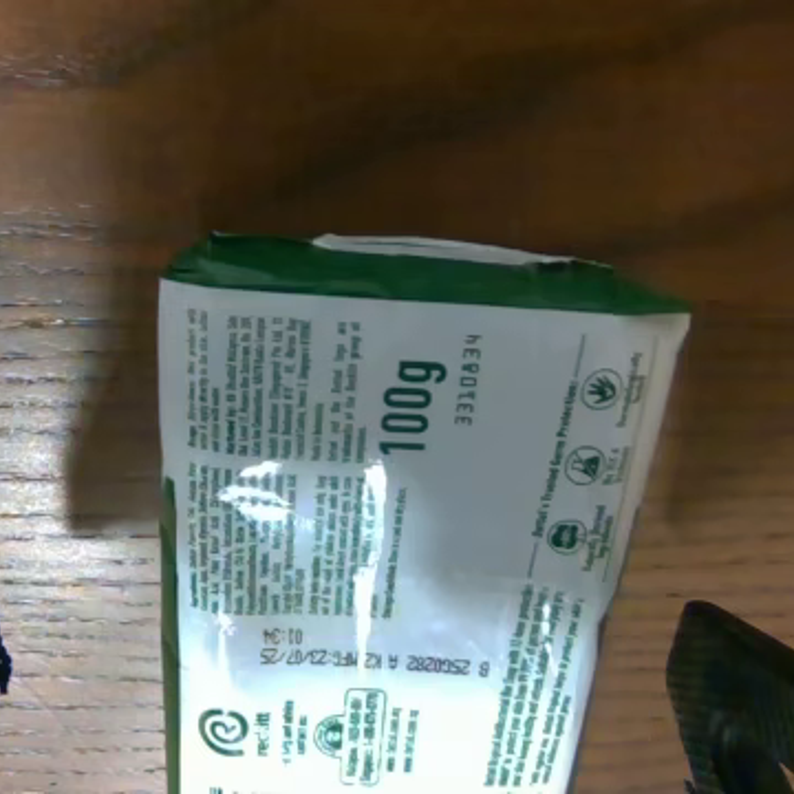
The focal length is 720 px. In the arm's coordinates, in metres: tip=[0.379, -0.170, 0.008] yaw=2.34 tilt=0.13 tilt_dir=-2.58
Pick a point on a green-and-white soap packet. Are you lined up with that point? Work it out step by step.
Green-and-white soap packet: at (395, 550)
Going straight down, the gripper lands at: (322, 656)
Error right in the image ≈ 0.008 m
Error up in the image ≈ 0.021 m
Image right, in the arm's axes = (cos(yaw), sin(yaw)) = (cos(2.34), sin(2.34)) = (-0.696, 0.718)
Image up, in the arm's axes = (-sin(yaw), cos(yaw)) = (-0.718, -0.696)
Move = error right × image right + error up × image up = 0.008 × (-0.696, 0.718) + 0.021 × (-0.718, -0.696) = (-0.021, -0.009) m
Target = tip + move = (0.379, -0.170) + (-0.021, -0.009) = (0.358, -0.179) m
Length of the move = √((-0.021)² + (-0.009)²) = 0.023 m
Lined up (within 0.02 m)? 0.023 ≥ 0.02, so no
